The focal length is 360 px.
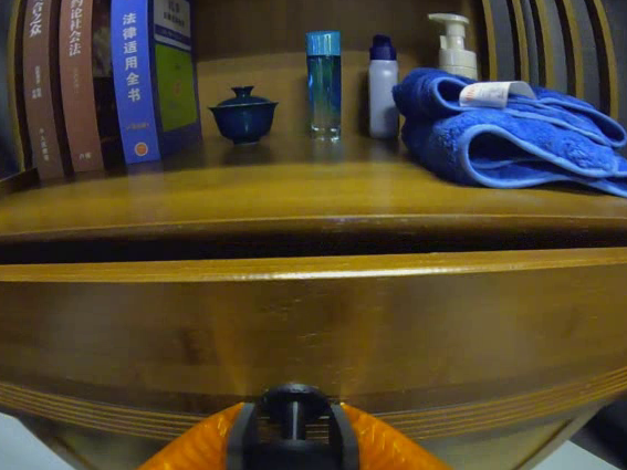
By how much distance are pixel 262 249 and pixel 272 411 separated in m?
0.072

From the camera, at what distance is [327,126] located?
0.383 meters

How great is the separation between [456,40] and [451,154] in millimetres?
307

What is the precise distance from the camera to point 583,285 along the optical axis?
112 mm

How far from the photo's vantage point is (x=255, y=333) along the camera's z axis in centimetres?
11.4

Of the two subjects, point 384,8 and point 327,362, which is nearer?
point 327,362

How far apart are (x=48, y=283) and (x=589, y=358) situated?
0.236m

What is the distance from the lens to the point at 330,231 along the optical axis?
0.441 feet

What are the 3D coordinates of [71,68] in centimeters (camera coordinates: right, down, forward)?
(-22.2, -18.8, 24.8)

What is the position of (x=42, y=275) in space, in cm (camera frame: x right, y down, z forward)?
(-10.1, 1.5, 10.7)

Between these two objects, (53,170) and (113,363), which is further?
(53,170)

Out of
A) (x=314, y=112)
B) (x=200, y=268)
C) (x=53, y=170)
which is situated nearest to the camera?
(x=200, y=268)

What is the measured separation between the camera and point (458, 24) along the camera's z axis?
1.106ft

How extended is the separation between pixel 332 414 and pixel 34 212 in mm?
199

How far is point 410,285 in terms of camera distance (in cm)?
10.9

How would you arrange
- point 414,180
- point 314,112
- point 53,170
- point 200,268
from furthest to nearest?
point 314,112 > point 53,170 > point 414,180 > point 200,268

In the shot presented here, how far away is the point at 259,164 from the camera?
0.821 feet

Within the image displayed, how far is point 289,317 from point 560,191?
0.577ft

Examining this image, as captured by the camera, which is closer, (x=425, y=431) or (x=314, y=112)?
(x=425, y=431)

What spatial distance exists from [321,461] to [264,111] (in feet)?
1.109

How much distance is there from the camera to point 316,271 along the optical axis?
10.8 centimetres

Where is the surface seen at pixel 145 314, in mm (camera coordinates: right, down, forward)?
(-56, 30, 110)

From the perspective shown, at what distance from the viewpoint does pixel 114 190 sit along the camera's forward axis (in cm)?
20.0
